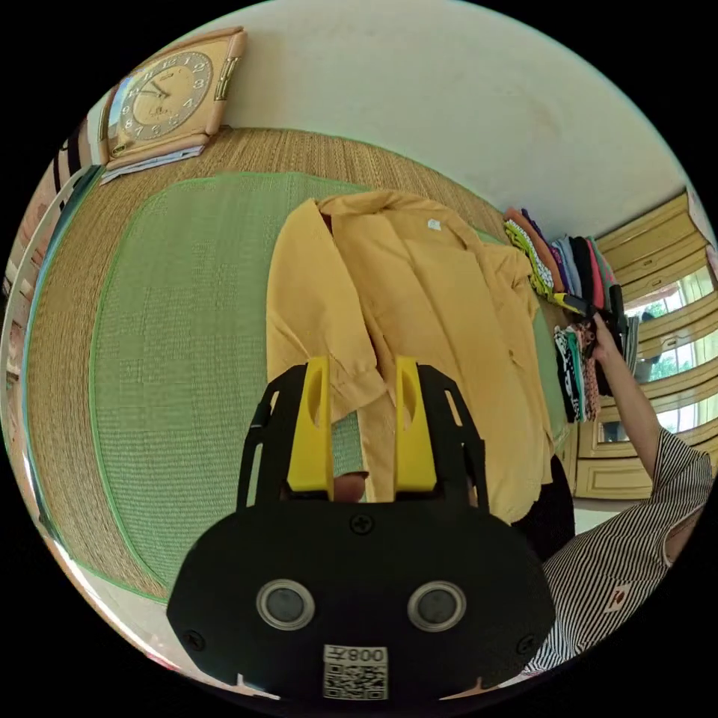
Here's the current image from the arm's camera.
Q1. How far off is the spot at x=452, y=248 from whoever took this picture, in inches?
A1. ~15.7 in

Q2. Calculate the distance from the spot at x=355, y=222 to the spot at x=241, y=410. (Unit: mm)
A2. ~333 mm

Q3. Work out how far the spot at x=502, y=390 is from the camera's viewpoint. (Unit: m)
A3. ~0.375 m

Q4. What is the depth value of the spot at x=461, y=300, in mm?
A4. ~379 mm

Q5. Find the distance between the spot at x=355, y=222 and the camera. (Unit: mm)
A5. ~309 mm

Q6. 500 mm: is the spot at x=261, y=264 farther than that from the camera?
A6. No

